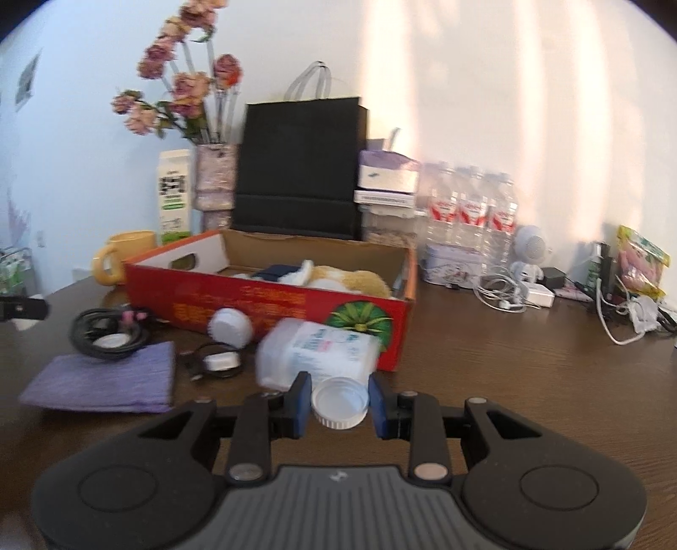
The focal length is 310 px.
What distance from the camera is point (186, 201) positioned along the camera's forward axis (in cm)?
59.8

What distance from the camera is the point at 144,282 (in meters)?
0.31

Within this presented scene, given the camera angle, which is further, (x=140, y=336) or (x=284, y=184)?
(x=284, y=184)

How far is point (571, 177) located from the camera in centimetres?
52.0

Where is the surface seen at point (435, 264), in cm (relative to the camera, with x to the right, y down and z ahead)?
(16.7, -7.2, 53.5)

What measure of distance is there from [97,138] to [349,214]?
1023mm

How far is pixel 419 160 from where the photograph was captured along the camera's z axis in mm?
601

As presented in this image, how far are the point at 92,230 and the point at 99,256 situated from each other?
0.81 metres

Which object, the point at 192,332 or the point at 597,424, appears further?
the point at 192,332

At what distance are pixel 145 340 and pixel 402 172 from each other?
0.46 meters

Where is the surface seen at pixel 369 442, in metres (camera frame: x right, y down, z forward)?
(0.020, 0.094, 0.201)

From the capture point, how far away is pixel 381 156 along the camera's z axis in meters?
0.49

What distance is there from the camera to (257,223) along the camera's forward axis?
24.33 inches

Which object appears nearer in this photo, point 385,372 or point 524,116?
point 385,372

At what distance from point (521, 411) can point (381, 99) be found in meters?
0.64

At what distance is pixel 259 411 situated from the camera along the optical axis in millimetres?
81

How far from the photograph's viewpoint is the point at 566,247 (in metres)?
0.58

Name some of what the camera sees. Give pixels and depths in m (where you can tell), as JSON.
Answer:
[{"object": "smaller white cap", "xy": [339, 401]}, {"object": "purple cloth", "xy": [105, 378], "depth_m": 0.210}, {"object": "red cardboard box", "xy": [271, 303], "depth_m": 0.281}, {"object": "small white charger", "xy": [220, 360], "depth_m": 0.257}, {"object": "clear plastic container", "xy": [321, 353]}]
